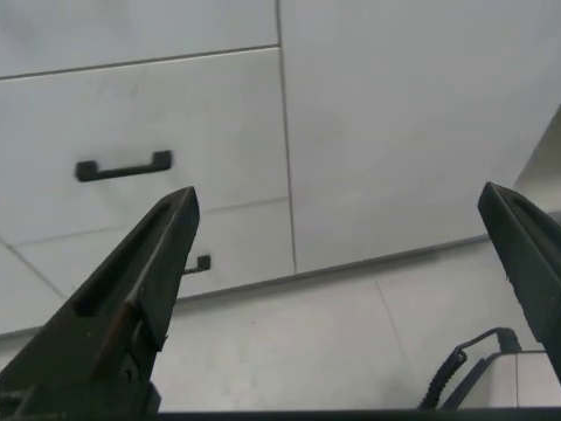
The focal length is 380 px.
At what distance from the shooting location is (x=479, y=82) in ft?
1.49

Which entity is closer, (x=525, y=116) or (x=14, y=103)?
(x=14, y=103)

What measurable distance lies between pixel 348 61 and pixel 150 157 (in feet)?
0.82

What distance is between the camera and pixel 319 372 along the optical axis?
69.4 centimetres

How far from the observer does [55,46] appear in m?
0.36

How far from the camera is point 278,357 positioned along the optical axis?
716 mm

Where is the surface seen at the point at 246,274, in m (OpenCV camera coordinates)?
(-0.058, 0.112, 0.677)

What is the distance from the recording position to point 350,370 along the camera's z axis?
2.272ft

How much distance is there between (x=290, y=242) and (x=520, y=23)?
425mm

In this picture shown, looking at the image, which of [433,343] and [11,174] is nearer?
[11,174]

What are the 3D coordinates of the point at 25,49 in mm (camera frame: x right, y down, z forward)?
(-222, -140, 356)

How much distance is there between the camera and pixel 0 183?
45.7 cm

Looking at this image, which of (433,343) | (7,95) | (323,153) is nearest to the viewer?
(7,95)

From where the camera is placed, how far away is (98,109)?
406 millimetres

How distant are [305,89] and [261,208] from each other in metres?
0.20

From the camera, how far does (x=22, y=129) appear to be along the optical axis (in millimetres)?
412

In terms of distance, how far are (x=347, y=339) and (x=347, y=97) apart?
0.48 metres
